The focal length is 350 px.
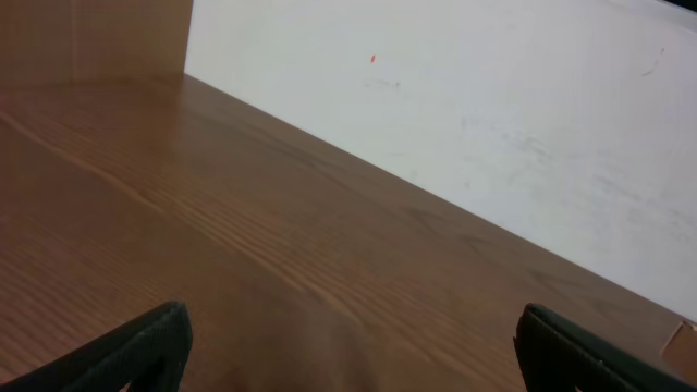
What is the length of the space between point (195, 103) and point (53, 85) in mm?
187

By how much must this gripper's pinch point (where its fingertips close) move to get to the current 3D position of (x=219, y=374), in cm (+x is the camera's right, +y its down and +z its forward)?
(-9.1, 9.0, 15.0)

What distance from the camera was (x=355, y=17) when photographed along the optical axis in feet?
1.85

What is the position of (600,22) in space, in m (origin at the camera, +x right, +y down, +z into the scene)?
(0.334, -0.234, 0.469)

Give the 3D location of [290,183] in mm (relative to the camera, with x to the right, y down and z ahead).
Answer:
(-84, -18, 490)

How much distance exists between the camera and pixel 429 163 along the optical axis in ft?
2.01

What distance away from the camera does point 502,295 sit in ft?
1.46

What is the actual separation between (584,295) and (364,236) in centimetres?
34.5

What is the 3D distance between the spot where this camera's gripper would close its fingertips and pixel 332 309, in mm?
245

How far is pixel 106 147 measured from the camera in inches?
16.33

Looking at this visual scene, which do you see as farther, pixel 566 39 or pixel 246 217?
pixel 566 39

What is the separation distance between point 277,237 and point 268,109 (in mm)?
362

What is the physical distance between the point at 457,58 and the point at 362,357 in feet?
1.48

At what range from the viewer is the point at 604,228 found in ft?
1.84

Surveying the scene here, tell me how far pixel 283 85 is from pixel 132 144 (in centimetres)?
28.9

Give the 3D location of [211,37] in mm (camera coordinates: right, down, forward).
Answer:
(-259, -296, 654)

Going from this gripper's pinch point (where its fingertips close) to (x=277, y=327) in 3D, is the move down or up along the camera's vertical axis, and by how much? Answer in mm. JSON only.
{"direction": "down", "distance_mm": 75}

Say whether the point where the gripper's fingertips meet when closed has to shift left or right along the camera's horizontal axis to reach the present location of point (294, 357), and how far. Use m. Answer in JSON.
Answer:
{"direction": "left", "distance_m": 0.043}

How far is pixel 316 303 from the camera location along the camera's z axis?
0.33m

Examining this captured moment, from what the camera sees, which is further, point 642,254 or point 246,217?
point 642,254

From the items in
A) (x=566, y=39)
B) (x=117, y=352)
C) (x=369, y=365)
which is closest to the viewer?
(x=117, y=352)

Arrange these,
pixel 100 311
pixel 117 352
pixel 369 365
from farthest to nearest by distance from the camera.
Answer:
pixel 369 365 → pixel 100 311 → pixel 117 352

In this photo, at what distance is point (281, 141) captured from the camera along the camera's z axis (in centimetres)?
59.5

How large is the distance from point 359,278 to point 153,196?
0.774ft

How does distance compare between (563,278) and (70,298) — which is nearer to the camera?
(70,298)

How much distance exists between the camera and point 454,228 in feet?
1.80

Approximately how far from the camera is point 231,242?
1.168 feet
